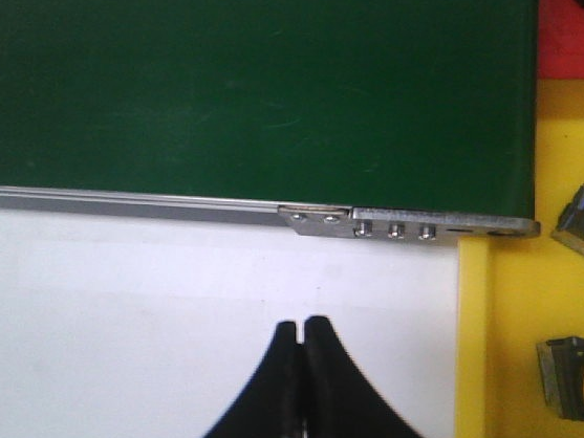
I need to know if pixel (84,281) is closer than 0.2 m to the camera.
Answer: Nope.
Is it more than 0.6 m from the camera to pixel (358,122)?
Answer: Nope.
Tell me the distance from the viewpoint to pixel (59,176). (Unit: m)
Answer: 0.250
